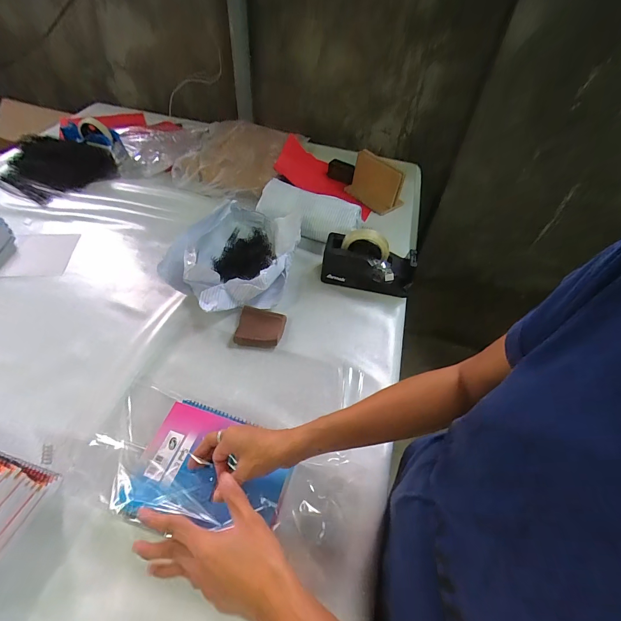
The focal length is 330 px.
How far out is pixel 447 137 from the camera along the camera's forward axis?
3.561 feet

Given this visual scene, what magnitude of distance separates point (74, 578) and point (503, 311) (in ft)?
6.135

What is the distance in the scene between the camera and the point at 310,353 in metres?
0.637

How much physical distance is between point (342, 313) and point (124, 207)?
2.223ft

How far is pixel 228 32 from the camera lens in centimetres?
103.1

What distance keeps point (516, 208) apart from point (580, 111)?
1.159ft

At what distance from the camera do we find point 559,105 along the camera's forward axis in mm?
1044

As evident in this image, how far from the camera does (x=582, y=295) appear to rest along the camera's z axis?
24.7 centimetres

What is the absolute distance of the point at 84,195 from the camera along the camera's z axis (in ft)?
3.037

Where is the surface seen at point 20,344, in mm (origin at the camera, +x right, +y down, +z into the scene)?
(-549, 65, 617)

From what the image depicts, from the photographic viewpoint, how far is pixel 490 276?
153.5 centimetres

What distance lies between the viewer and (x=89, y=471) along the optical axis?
483 millimetres

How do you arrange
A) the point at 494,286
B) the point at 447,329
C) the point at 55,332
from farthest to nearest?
the point at 447,329 > the point at 494,286 > the point at 55,332

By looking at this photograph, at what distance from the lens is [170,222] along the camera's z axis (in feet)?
2.839

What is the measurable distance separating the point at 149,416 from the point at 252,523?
0.319m

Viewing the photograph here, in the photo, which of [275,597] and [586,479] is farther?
[275,597]

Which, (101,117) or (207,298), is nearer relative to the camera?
(207,298)

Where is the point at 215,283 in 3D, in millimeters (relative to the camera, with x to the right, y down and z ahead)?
(-197, -56, 675)

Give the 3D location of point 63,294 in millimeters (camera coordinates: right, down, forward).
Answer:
(-525, -34, 691)

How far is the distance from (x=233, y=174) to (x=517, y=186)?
0.975 m

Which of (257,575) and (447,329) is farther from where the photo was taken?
(447,329)

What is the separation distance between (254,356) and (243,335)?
4.6cm

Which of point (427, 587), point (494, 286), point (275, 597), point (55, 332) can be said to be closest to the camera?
point (275, 597)
